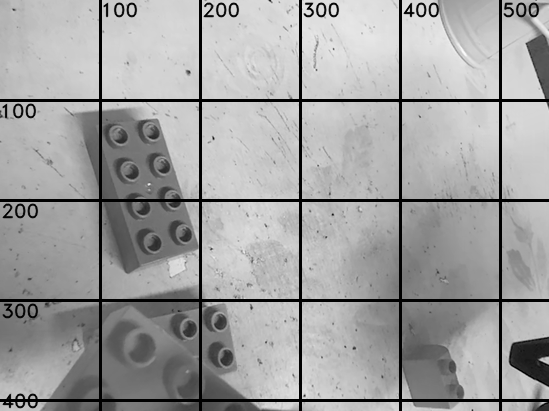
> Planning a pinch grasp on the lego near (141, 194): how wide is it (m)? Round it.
Somewhere near 0.04 m.
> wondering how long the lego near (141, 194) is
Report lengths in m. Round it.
Probably 0.06 m.
